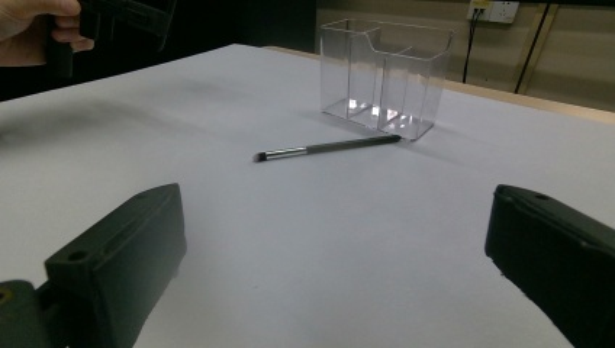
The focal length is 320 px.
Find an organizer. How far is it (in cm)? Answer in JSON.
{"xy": [383, 58], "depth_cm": 30.5}
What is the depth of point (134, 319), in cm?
6.6
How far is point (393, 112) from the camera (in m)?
0.325
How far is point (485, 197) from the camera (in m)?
0.255
